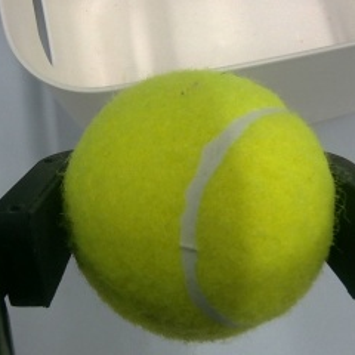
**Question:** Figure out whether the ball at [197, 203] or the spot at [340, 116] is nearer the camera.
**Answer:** ball at [197, 203]

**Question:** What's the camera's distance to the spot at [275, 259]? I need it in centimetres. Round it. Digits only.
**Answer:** 6

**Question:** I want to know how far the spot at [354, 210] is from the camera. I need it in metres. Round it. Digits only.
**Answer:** 0.08

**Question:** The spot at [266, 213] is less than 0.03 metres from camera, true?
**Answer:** no

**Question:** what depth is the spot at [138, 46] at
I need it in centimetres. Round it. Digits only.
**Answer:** 28

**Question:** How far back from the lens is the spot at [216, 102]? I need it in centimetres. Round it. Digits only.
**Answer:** 7

